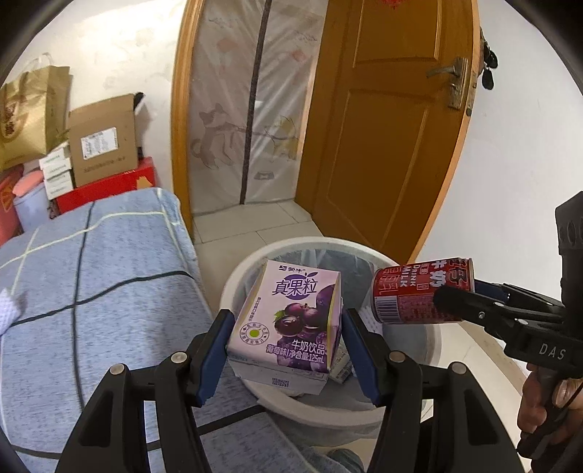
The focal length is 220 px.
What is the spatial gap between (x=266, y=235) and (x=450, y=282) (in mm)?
1135

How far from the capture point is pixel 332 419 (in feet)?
0.42

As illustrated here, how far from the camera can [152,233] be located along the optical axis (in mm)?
275

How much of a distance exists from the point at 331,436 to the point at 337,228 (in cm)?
106.1

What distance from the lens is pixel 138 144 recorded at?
650 mm

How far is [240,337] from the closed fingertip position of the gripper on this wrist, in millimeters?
38

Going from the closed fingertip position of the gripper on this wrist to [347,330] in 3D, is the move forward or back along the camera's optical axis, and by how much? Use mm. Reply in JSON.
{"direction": "back", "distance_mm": 23}

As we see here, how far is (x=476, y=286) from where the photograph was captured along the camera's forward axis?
14.1 cm

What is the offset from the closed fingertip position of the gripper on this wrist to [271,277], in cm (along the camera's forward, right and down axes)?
(0.4, -1.0, -2.1)

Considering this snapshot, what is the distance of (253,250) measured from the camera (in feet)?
3.68

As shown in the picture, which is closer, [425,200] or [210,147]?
[425,200]

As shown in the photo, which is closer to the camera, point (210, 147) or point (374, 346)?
point (374, 346)

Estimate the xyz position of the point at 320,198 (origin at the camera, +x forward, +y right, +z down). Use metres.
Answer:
(1.286, 0.186, -0.332)

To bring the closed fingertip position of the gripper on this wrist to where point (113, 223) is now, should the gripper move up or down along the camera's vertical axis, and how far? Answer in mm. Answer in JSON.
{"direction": "up", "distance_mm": 83}

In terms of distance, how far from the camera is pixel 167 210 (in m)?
0.35

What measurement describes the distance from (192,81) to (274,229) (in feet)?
3.14

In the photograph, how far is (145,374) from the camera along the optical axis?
64 millimetres

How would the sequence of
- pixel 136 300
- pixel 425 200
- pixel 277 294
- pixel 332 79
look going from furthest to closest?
1. pixel 332 79
2. pixel 425 200
3. pixel 136 300
4. pixel 277 294

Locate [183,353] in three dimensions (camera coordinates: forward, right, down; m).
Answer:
(0.076, -0.042, 0.040)

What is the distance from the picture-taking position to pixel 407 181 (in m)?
0.64

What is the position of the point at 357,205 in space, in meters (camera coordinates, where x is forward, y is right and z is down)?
(0.943, 0.302, -0.220)

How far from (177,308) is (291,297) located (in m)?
0.13

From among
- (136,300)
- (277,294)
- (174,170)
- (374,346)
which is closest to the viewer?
(374,346)

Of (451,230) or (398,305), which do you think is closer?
(398,305)

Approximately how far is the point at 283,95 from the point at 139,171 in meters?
0.94

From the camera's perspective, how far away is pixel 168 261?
23.9 centimetres

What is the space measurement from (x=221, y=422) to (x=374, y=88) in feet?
3.45
